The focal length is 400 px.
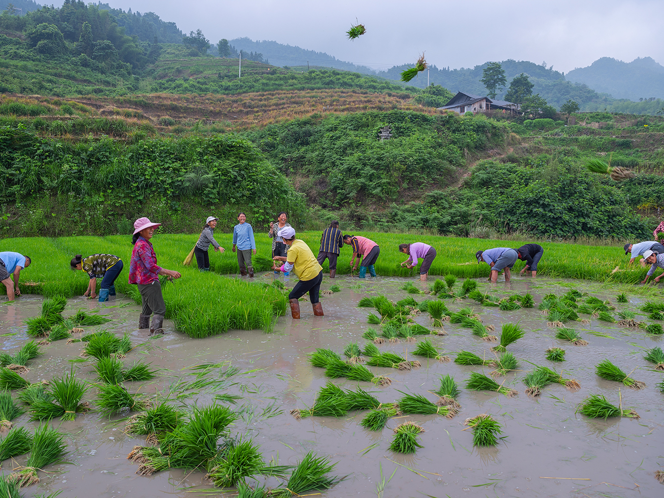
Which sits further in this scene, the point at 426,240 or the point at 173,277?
the point at 426,240

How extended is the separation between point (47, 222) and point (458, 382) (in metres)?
16.0

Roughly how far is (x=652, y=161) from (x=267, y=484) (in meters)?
37.1

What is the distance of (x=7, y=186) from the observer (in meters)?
15.2

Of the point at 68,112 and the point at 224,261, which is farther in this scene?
the point at 68,112

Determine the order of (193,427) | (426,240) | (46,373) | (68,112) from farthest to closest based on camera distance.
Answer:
1. (68,112)
2. (426,240)
3. (46,373)
4. (193,427)

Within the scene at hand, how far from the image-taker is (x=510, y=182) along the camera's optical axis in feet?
76.5

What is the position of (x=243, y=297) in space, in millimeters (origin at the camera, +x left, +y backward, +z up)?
(1452, -6614, -788)

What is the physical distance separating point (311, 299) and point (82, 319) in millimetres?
3476

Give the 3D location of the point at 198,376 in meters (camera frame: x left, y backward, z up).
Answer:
(1.38, -4.19, -1.33)

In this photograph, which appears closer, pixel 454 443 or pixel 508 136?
pixel 454 443

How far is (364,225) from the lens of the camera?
847 inches

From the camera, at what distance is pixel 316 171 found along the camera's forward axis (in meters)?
26.6

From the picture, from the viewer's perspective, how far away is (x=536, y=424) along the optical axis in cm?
329

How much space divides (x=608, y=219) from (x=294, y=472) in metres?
23.1

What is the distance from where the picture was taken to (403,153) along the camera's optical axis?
82.3 ft

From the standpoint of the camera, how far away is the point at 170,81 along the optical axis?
184 ft

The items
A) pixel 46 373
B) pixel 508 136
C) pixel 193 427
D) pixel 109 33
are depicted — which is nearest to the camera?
pixel 193 427

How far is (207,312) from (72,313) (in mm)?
2592

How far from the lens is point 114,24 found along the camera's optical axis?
241 ft

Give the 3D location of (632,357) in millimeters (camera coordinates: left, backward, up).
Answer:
(-3645, -4826, -1317)

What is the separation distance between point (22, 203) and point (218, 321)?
44.8ft

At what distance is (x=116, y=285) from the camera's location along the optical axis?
26.4ft
